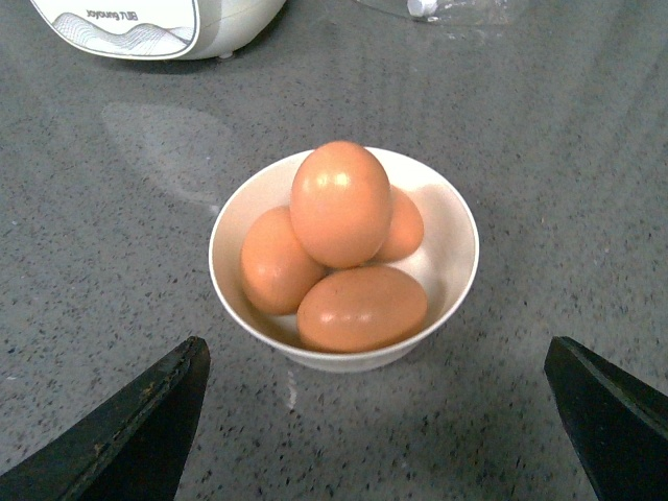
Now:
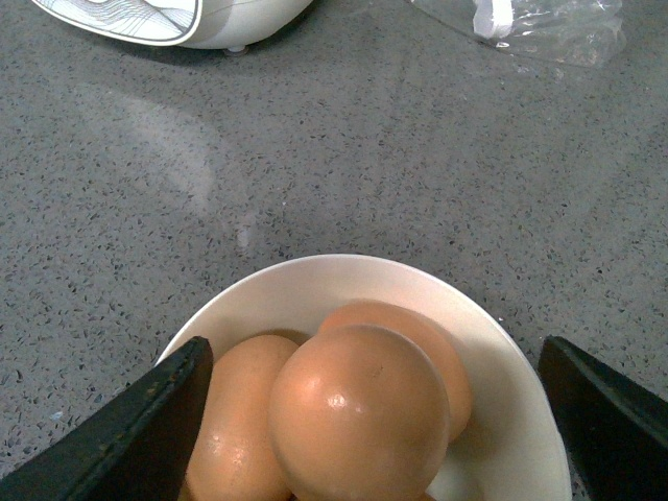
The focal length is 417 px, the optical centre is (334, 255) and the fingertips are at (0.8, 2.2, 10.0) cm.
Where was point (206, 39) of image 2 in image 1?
[204, 48]
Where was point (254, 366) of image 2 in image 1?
[275, 224]
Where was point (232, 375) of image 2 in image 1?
[260, 235]
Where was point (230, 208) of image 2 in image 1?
[242, 158]
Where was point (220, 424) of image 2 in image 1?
[261, 258]
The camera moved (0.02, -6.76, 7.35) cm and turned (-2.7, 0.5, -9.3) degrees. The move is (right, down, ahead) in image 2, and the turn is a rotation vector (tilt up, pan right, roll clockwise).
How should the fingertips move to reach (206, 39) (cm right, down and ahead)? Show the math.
Match in image 1: (204, 48)
Lens distortion: small
Corrected for the turn = (204, 48) rotated by (2.7, -0.5, 9.3) degrees = (234, 3)
Parallax in y = 3 - 39 = -36 px
Pixels from centre = 3 - 255 = -252 px
Depth = (focal length * move down - pixels from centre * move ahead) / parallax = (417 * (-6.76) - (-252) * 7.35) / (-36) = (-2818.92 - (-1852.2)) / (-36) = -966.72 / (-36) = 26.9 cm
Right of the camera ~ -8.4 cm
Down from the camera ~ -14.2 cm
Offset = (right, down, depth) - fingertips = (-8.4, -14.2, 26.9) - (0.8, 2.2, 10.0) = (-9.2, -16.4, 16.9) cm
Between the fingers? no
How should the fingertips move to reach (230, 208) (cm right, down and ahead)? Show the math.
Match in image 1: (242, 158)
Lens distortion: small
Corrected for the turn = (242, 158) rotated by (2.7, -0.5, 9.3) degrees = (256, 123)
Parallax in y = 123 - 208 = -85 px
Pixels from centre = 123 - 255 = -132 px
Depth = (focal length * move down - pixels from centre * move ahead) / parallax = (417 * (-6.76) - (-132) * 7.35) / (-85) = (-2818.92 - (-970.2)) / (-85) = -1848.72 / (-85) = 21.7 cm
Right of the camera = (x - centre x) * depth / focal length = (230 - 334) * 21.7 / 417 = -5.4 cm
Down from the camera = (y - centre y) * depth / focal length = (208 - 255) * 21.7 / 417 = -2.4 cm
Offset = (right, down, depth) - fingertips = (-5.4, -2.4, 21.7) - (0.8, 2.2, 10.0) = (-6.2, -4.6, 11.7) cm
Between the fingers? no
